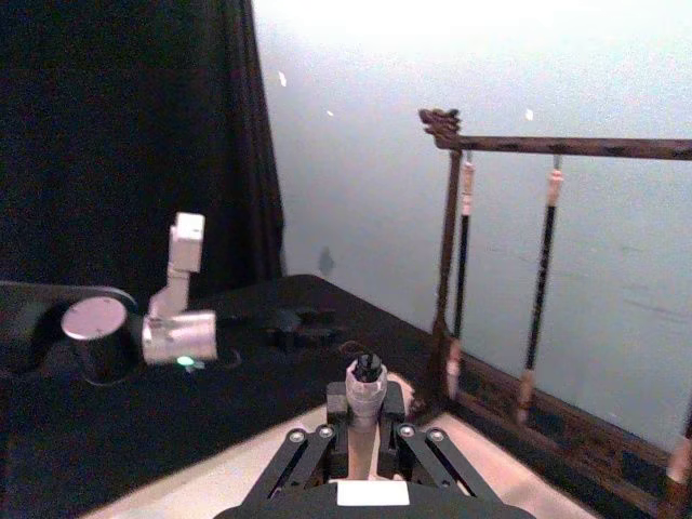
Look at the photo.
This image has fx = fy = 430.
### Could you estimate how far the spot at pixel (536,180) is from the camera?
0.529 m or so.

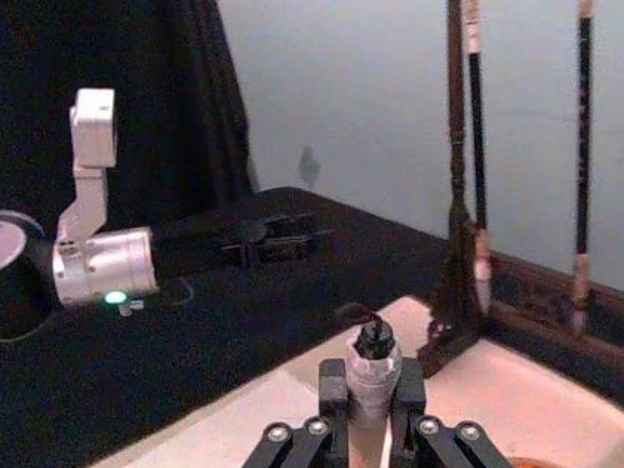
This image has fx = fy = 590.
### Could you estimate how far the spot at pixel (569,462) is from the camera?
0.404 m or so.

